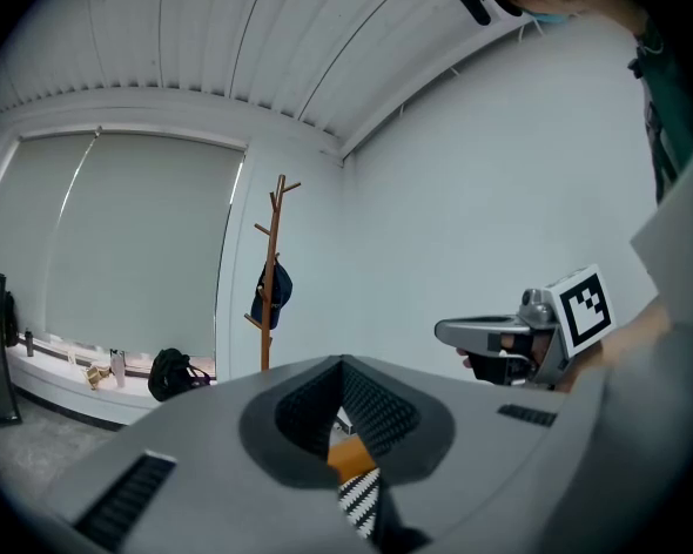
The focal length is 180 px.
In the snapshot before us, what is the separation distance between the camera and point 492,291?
0.75 m

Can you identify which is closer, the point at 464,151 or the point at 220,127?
the point at 464,151

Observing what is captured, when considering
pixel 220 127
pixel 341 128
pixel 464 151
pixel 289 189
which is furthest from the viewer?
pixel 341 128

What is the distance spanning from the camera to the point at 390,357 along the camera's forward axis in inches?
46.38

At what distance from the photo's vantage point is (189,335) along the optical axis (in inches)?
40.00

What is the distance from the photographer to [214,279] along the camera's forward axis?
1139 millimetres

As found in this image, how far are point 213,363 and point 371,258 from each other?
1.53 m

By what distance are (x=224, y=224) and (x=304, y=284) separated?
0.82 metres

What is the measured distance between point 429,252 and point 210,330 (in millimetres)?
1636

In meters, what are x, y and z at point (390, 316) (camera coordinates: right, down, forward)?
(0.311, 0.278, 1.221)

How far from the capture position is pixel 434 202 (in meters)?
1.03

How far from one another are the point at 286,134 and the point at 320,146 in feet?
1.20

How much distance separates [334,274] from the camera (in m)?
1.59

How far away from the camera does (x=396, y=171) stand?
126.7 centimetres

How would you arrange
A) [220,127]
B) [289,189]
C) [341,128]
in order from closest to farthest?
[289,189]
[220,127]
[341,128]

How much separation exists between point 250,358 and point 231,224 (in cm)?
100.3

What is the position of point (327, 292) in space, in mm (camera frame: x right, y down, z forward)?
(-169, 140, 1539)

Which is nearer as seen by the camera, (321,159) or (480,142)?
(480,142)

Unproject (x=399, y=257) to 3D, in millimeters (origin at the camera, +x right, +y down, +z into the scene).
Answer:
(375, -135, 1210)

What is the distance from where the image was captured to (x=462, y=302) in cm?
86.6

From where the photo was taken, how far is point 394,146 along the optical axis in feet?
4.23

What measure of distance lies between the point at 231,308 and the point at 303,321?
1.836 feet

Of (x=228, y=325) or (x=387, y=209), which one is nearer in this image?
(x=228, y=325)
